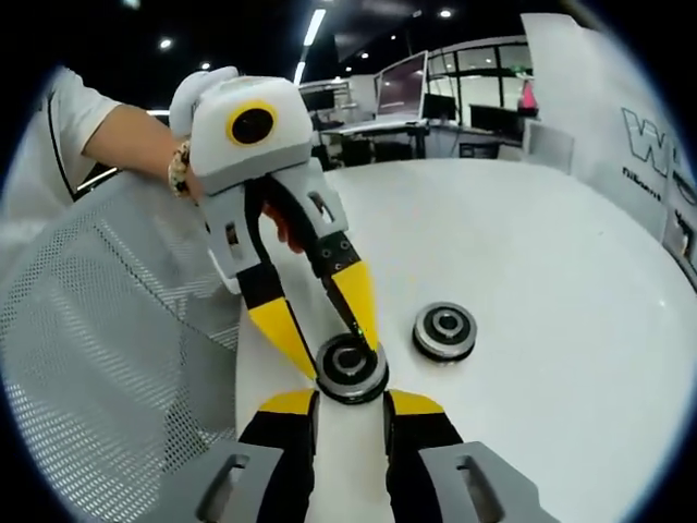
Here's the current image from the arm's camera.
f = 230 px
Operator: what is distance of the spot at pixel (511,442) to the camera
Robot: The spot at pixel (511,442) sits about 8.3 centimetres away.
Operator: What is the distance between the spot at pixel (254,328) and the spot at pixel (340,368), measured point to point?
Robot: Best guess: 9.3 centimetres.
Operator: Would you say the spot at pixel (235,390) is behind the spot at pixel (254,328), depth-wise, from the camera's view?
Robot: no
